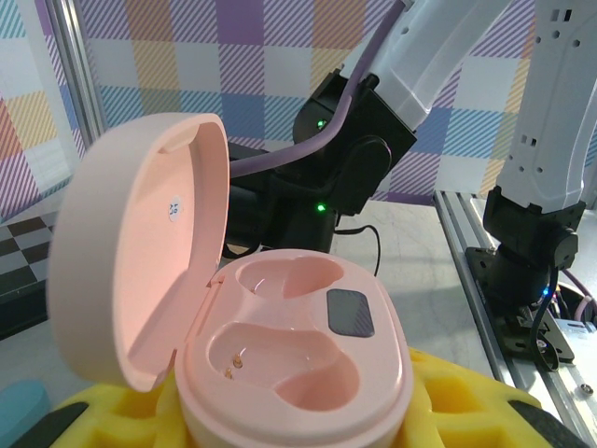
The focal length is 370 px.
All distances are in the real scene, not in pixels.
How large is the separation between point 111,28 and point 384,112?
68.4cm

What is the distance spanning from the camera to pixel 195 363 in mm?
72

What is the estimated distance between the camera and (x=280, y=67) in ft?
2.229

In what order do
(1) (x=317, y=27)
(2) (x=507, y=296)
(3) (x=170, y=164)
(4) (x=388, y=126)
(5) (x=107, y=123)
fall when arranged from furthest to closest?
(5) (x=107, y=123) → (1) (x=317, y=27) → (2) (x=507, y=296) → (4) (x=388, y=126) → (3) (x=170, y=164)

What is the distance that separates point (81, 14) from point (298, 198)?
702mm

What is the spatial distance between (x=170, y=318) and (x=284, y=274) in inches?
1.32

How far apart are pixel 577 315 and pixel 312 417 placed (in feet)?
1.698

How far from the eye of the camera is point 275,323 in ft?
0.271

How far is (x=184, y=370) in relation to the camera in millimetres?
73

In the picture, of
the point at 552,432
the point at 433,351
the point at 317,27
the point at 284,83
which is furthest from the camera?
the point at 284,83

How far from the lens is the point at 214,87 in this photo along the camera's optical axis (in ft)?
2.361

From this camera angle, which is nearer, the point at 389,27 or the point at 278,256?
the point at 278,256

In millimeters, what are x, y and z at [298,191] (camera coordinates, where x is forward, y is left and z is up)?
(261, -3, 24)

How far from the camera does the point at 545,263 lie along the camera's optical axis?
0.382m

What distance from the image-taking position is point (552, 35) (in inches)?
11.97

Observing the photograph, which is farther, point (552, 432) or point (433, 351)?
point (433, 351)

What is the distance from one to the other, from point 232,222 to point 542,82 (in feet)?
0.981

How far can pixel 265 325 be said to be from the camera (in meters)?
0.082

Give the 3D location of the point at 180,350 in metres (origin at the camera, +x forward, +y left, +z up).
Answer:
(0.080, 0.025, -0.027)

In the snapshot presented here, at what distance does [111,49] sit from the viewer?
0.718 meters

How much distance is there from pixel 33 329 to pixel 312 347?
0.440m

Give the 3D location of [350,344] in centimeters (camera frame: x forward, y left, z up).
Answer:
(7.7, -1.2, -2.5)

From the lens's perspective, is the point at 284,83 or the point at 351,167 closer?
the point at 351,167
